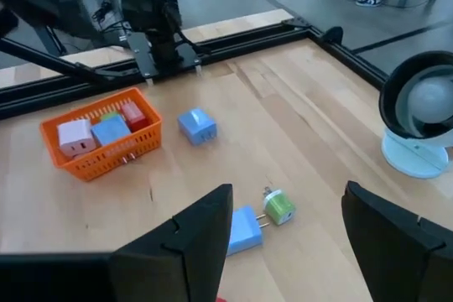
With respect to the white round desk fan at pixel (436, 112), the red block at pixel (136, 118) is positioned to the left in the frame.
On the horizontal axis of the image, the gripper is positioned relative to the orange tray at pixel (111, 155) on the right.
